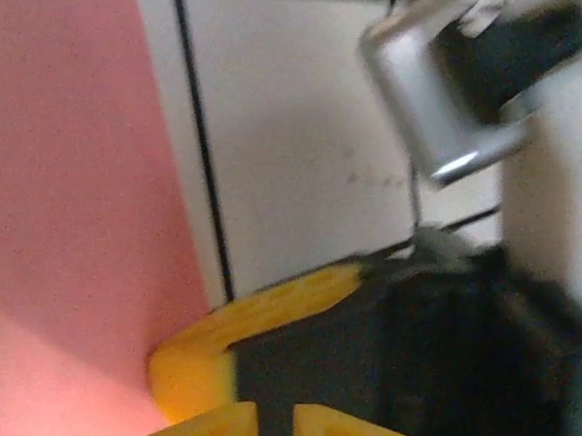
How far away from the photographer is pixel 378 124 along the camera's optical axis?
0.219m

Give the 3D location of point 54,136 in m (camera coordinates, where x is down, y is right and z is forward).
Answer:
(-0.020, -0.059, 0.135)

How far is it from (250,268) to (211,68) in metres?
0.063

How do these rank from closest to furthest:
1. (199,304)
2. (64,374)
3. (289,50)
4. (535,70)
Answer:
(535,70) → (64,374) → (199,304) → (289,50)

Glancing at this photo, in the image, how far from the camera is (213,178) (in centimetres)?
16.7

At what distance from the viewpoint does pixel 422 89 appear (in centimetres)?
12.2

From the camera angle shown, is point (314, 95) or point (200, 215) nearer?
point (200, 215)

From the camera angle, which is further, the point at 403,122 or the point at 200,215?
the point at 200,215

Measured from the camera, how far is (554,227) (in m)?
0.120

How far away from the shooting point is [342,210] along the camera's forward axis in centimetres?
20.5

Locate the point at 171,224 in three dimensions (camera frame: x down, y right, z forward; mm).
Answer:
(2, -35, 157)

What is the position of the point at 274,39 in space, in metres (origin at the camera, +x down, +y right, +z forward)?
(-0.059, -0.006, 0.184)

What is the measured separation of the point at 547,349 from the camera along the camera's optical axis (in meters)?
0.099

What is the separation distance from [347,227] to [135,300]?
88 mm

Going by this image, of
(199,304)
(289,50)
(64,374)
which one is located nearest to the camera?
(64,374)

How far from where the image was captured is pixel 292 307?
138 millimetres

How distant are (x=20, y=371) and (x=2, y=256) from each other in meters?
0.028

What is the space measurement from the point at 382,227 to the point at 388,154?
29 millimetres

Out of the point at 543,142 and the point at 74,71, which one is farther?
the point at 74,71

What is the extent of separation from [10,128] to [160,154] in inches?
1.59

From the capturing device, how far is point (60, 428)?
0.443ft

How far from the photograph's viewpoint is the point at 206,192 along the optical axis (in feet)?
0.543

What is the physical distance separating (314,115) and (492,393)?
112 mm
